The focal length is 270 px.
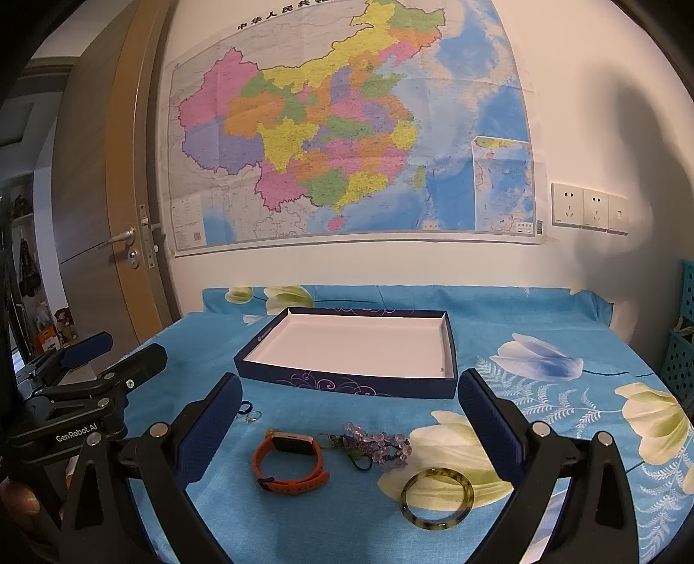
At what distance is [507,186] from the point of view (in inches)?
16.36

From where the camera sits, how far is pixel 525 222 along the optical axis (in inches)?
16.89

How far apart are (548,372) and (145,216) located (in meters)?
0.88

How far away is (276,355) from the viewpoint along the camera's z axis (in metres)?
0.41

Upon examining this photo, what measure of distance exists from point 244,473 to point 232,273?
20.53 inches

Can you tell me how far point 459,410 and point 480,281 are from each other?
1.035 ft

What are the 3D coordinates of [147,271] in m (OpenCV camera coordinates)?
(-0.515, -0.074, 0.535)

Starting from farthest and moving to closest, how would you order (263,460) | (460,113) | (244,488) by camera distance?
(460,113) > (263,460) > (244,488)

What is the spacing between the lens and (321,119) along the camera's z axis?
1.459 ft

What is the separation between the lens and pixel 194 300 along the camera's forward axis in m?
0.70

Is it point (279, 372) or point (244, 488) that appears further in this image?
point (279, 372)

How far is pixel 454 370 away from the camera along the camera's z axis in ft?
0.96

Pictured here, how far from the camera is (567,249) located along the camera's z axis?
417 millimetres

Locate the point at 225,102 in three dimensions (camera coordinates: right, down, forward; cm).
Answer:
(-30.2, -48.3, 46.4)

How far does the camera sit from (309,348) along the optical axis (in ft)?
1.37

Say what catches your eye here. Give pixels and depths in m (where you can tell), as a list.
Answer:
- large coloured map (347, 130): 0.445 m
- mottled green-brown bangle (436, 499)
- orange strap watch (289, 462): 0.219 m
- shallow dark blue box (347, 382): 0.306 m
- purple beaded bracelet (378, 445)

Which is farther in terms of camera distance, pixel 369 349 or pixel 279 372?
pixel 369 349

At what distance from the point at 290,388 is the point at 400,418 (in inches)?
5.81
